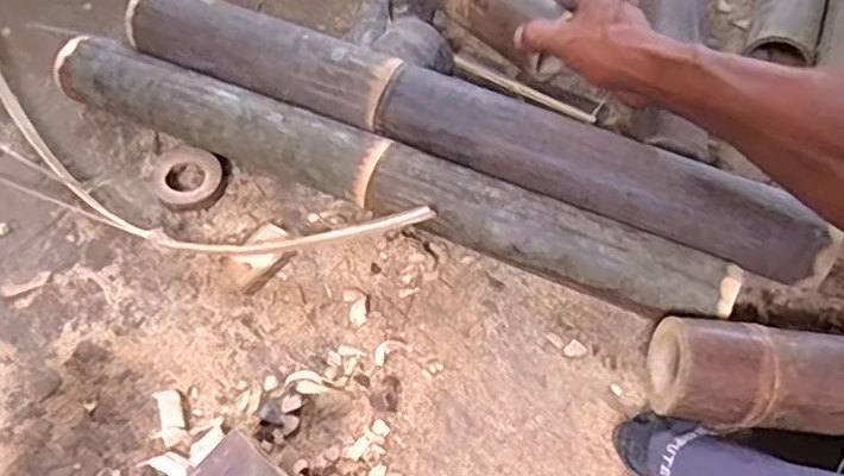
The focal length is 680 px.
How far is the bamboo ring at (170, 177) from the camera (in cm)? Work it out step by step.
Edge pixels: (151, 177), (227, 177)
Real size ≈ 6.5 cm
Apparent size = 227 - 151 = 76 px
Depth = focal length * real size / apparent size = 680 * 6.5 / 76 = 58.2 cm
